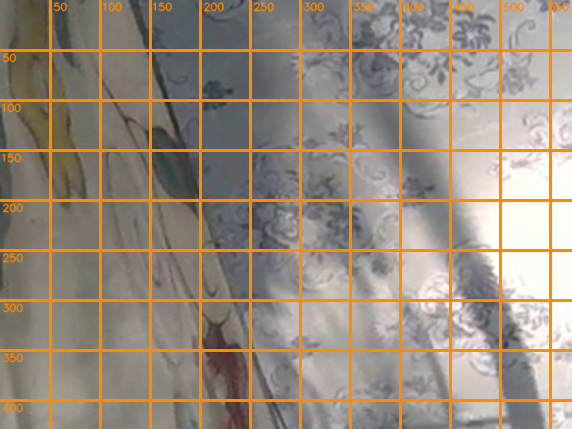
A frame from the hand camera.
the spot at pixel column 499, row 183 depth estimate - 33 centimeters.
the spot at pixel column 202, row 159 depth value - 35 centimeters.
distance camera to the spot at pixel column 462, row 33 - 32 centimeters.
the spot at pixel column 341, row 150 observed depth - 34 centimeters.
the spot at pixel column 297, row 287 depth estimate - 36 centimeters.
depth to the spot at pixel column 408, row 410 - 38 centimeters.
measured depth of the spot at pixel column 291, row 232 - 36 centimeters.
